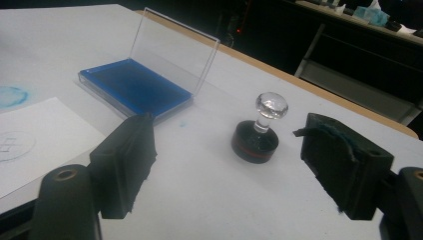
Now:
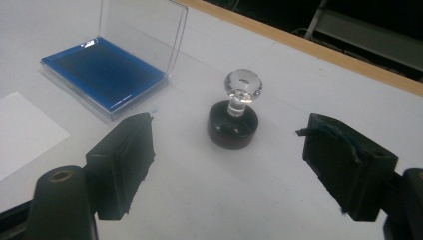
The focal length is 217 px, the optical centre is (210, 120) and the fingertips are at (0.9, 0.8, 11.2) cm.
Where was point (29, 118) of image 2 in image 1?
[68, 120]
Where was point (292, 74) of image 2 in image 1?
[297, 106]
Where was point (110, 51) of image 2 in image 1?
[141, 70]
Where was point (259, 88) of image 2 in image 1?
[285, 109]
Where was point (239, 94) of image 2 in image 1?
[267, 112]
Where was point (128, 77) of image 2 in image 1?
[158, 94]
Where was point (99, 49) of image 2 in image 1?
[130, 68]
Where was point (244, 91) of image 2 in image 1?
[272, 110]
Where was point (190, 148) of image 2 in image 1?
[218, 159]
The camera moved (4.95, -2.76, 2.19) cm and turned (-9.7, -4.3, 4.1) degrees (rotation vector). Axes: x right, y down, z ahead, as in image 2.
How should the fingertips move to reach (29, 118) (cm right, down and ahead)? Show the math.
Same point in image 1: (68, 120)
Lens distortion: small
Without the rotation = (68, 120) rotated by (9.7, 4.3, -4.1) degrees = (88, 93)
Parallax in x = 88 − 29 = 59 px
Pixels from centre = 88 − 210 = -122 px
Depth = (focal length × move right − pixels from centre × move ahead) ÷ parallax = (217 × 4.95 − (-122) × 2.19) ÷ 59 = (1074.15 − (-267.18)) ÷ 59 = 1341.33 ÷ 59 = 22.7 cm
Right of the camera ≈ -19.2 cm
Down from the camera ≈ -0.2 cm
Offset = (right, down, depth) − fingertips = (-19.2, -0.2, 22.7) − (0.9, 0.8, 11.2) = (-20.1, -1.0, 11.5) cm
Between the fingers? no
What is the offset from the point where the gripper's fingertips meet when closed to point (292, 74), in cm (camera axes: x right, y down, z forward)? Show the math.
Same point in image 1: (297, 106)
Lens distortion: small
Without the rotation = (297, 106) rotated by (9.7, 4.3, -4.1) degrees = (317, 60)
Parallax in x = 317 − 292 = 25 px
Pixels from centre = 317 − 210 = 107 px
Depth = (focal length × move right − pixels from centre × move ahead) ÷ parallax = (217 × 4.95 − 107 × 2.19) ÷ 25 = (1074.15 − 234.33) ÷ 25 = 839.82 ÷ 25 = 33.6 cm
Right of the camera = (x − centre x) × depth ÷ focal length = (292 − 210) × 33.6 ÷ 217 = 12.7 cm
Down from the camera = (y − centre y) × depth ÷ focal length = (74 − 120) × 33.6 ÷ 217 = -7.1 cm
Offset = (right, down, depth) − fingertips = (12.7, -7.1, 33.6) − (0.9, 0.8, 11.2) = (11.8, -7.9, 22.4) cm
Between the fingers? no
